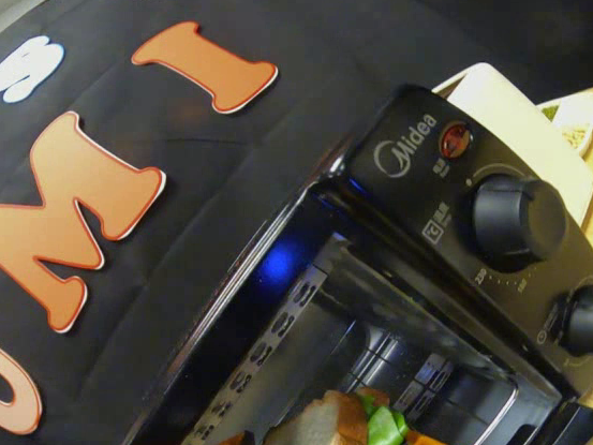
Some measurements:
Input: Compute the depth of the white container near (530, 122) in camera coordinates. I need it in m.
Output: About 0.230 metres
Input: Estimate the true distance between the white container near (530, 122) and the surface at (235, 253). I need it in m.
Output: About 0.436 metres
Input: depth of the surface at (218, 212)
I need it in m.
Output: About 0.532 metres
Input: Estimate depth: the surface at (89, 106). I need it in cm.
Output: About 52.3 centimetres
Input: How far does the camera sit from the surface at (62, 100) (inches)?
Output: About 20.4 inches
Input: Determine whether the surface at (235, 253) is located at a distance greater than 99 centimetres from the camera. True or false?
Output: False
